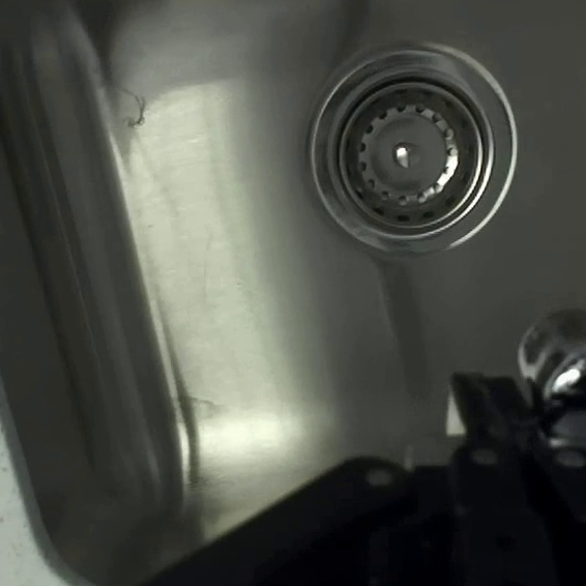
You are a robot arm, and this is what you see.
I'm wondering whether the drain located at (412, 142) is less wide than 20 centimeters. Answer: yes
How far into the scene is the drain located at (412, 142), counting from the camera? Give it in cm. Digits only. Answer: 44.1
